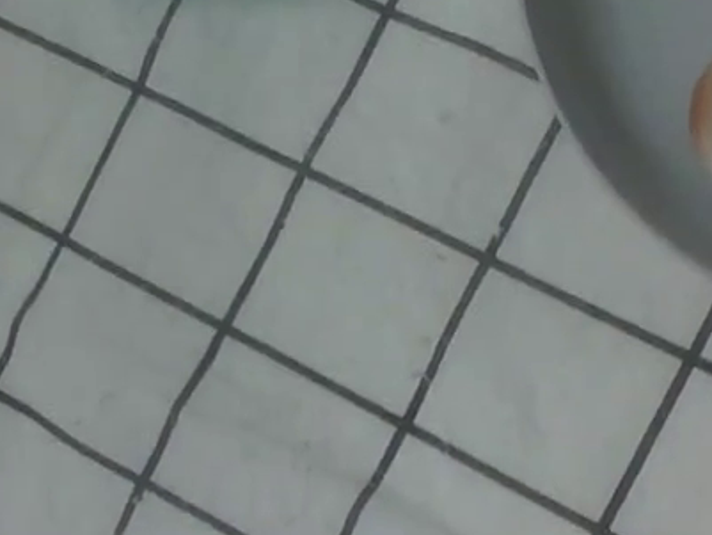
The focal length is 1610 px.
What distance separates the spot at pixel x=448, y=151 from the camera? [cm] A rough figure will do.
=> Approximately 35 cm.
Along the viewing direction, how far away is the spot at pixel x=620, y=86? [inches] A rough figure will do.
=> Approximately 13 in.
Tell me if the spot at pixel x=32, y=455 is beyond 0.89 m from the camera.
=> No.
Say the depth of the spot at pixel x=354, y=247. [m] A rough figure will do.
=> Approximately 0.35 m.
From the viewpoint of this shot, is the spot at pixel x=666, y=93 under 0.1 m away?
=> No.
